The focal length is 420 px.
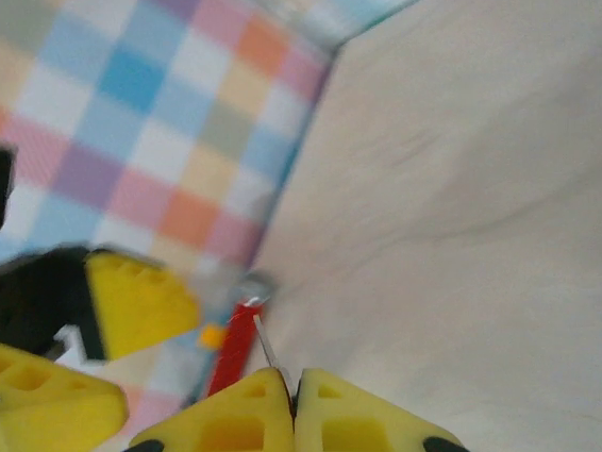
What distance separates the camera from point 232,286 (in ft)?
2.535

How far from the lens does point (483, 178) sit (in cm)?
37.5

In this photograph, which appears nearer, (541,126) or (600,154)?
(600,154)

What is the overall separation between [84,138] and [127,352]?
1.748 ft

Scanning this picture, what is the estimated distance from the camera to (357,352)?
419mm

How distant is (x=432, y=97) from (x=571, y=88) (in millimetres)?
162

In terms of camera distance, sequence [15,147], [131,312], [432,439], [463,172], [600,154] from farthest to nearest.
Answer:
1. [15,147]
2. [463,172]
3. [600,154]
4. [131,312]
5. [432,439]

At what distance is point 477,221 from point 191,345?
1.844 feet

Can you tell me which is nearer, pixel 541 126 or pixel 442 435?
pixel 442 435

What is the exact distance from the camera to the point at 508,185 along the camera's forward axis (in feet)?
1.153

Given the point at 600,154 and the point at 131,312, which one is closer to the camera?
the point at 131,312

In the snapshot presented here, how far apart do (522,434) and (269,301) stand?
1.281ft

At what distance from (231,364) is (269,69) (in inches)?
20.83

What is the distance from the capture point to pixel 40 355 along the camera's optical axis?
203 mm

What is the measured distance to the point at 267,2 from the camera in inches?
29.74

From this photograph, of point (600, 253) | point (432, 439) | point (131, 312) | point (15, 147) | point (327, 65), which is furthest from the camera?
point (327, 65)

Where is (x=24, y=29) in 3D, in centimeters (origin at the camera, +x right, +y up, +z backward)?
(-40.2, 28.7, -59.5)

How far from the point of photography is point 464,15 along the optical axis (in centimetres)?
49.1

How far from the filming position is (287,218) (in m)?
0.668

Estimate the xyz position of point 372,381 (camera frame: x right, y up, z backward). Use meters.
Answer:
(0.067, -0.145, -0.388)

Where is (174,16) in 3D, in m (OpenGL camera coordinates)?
(-0.211, 0.350, -0.696)

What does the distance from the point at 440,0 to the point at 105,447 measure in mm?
846

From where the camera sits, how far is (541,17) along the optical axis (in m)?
0.393
